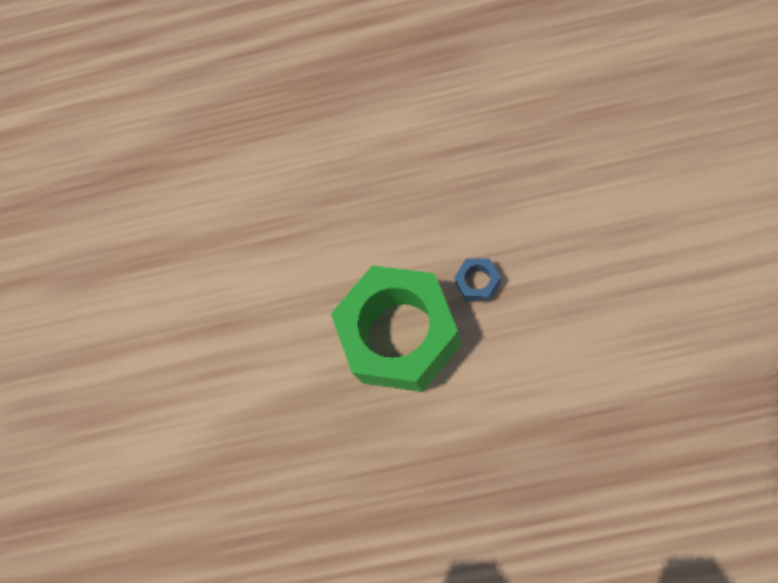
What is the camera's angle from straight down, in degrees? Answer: 20
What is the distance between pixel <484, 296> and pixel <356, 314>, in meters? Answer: 0.031
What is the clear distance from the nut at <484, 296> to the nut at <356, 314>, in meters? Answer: 0.004
